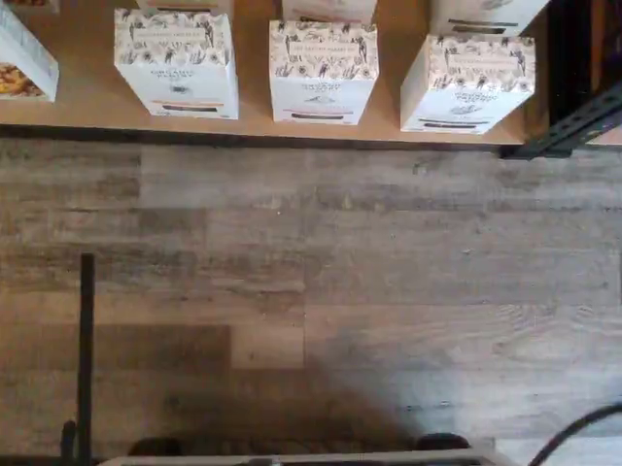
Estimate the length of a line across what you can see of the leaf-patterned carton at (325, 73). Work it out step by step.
Actual span ≈ 12.1 cm
Edges: (269, 71), (378, 75)
Span in pixels = sqrt((378 - 269)^2 + (75 - 71)^2) = 109 px
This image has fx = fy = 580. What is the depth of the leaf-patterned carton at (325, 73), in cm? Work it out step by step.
Distance = focal length * actual span / span in pixels = 580 * 12.1 / 109 = 64.4 cm
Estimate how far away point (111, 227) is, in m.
0.868
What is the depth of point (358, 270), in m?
0.879
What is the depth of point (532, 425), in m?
0.875
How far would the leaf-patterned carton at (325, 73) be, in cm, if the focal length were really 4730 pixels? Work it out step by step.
Distance = focal length * actual span / span in pixels = 4730 * 12.1 / 109 = 525.1 cm
